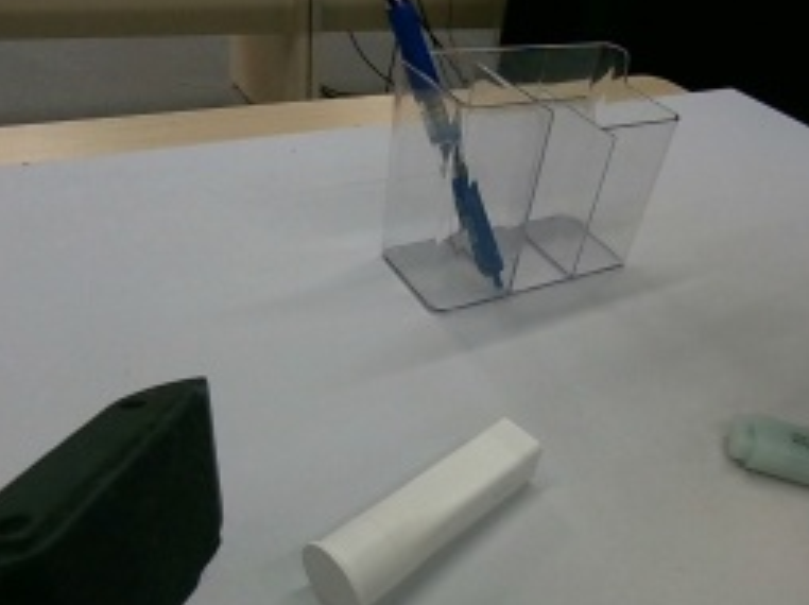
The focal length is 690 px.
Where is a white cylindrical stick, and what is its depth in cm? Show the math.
Position in the image: (425, 517)
Endpoints: (318, 598), (516, 428)
Span in the image = √((516 - 318)² + (598 - 428)²) = 261 px
Actual span ≈ 8.8 cm
Distance = focal length · actual span / span in the image = 690 · 8.8 / 261 = 23.3 cm
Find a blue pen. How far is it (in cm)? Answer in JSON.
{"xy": [447, 151], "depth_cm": 28.3}
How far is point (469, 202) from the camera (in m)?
0.294
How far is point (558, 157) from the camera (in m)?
0.302
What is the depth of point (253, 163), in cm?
41.3
